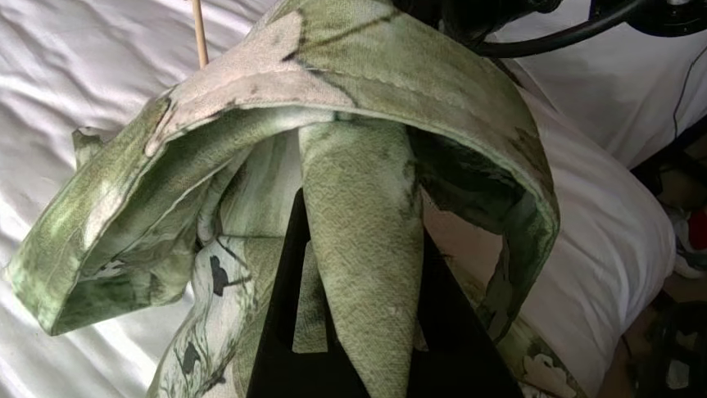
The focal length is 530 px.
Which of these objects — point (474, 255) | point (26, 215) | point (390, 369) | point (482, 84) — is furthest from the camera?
point (474, 255)

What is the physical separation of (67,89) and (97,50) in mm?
48

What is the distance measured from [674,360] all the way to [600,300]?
7.4 cm

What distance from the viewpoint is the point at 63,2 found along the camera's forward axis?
0.455 m

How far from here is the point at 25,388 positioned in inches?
11.80

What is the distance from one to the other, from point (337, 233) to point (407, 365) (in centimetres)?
2.1

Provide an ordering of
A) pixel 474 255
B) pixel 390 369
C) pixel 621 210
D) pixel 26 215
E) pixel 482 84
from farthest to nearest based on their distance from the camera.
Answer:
1. pixel 621 210
2. pixel 474 255
3. pixel 26 215
4. pixel 482 84
5. pixel 390 369

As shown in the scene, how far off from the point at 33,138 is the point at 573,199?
1.611ft

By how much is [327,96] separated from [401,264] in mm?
28

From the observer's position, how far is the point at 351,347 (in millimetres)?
73

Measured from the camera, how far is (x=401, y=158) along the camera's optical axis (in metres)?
0.090

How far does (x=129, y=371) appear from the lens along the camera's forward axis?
0.324 m

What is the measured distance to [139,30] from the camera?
0.463 meters

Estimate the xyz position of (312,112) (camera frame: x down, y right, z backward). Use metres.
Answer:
(-0.014, -0.007, -0.088)

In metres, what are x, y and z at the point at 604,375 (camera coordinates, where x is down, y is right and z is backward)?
(0.158, 0.221, -0.491)

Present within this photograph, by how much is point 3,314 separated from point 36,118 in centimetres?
16.0

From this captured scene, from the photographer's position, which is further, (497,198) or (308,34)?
(497,198)

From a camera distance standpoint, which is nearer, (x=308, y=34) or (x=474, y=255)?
(x=308, y=34)

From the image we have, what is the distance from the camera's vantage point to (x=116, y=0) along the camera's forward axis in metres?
0.473

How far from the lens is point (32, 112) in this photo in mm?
397

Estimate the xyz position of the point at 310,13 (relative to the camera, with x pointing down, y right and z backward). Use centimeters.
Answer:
(-3.2, -0.8, -9.3)

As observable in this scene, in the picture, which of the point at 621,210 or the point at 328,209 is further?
the point at 621,210

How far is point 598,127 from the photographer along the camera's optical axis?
3.693 feet
